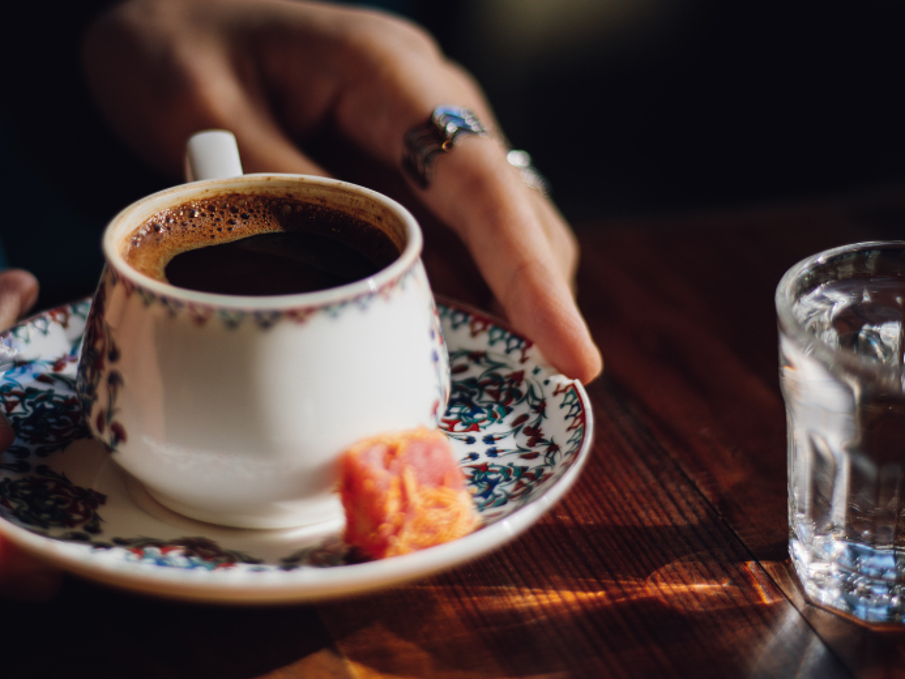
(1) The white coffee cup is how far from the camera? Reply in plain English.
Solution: Approximately 22.1 cm.
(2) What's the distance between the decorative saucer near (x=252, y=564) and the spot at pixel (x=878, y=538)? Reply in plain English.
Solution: Roughly 11.6 cm in a straight line.
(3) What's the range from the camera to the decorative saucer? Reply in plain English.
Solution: Estimated at 23.0 cm.
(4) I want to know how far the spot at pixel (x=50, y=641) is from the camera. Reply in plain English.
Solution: Roughly 22.8 cm.
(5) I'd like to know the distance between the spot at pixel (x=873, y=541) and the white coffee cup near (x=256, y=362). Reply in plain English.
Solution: ~12.0 cm
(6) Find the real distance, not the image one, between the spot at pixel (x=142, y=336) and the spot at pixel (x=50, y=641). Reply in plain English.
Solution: Close to 5.7 cm.
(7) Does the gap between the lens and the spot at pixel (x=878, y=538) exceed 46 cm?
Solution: no
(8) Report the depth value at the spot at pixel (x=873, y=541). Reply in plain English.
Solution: Depth: 23.7 cm.
